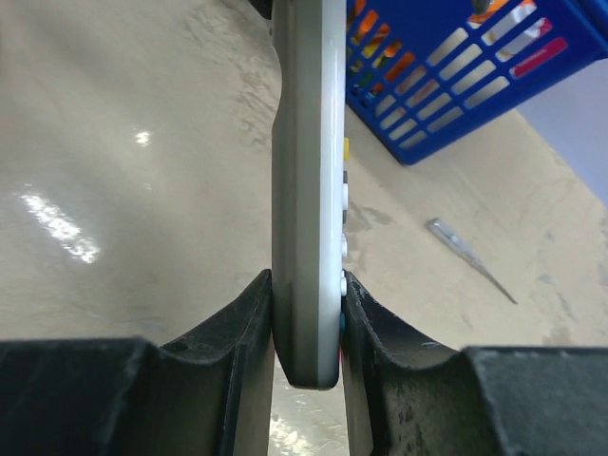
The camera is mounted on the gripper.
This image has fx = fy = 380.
**Question:** Camera distance of the spot at column 564, row 290, in cm?
**Answer:** It's about 45.7 centimeters away.

**Question:** How far into the scene is the spot at column 427, row 109, counting from the camera, in cm?
**Answer:** It's roughly 33.9 centimeters from the lens.

**Question:** In this picture, how far from the camera is the spot at column 495, row 148, in cm?
**Answer:** It's 50.4 centimeters away.

